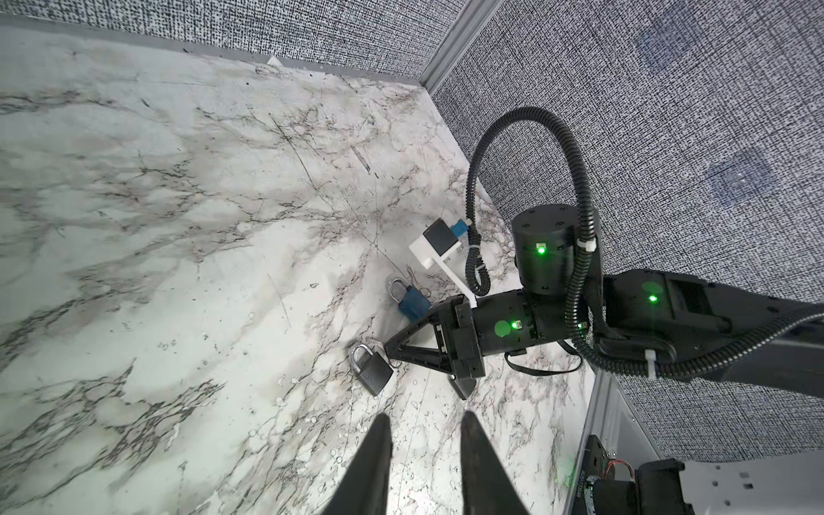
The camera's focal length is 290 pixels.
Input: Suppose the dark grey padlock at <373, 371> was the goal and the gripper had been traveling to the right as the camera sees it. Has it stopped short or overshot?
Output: overshot
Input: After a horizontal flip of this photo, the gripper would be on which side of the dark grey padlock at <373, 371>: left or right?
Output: left
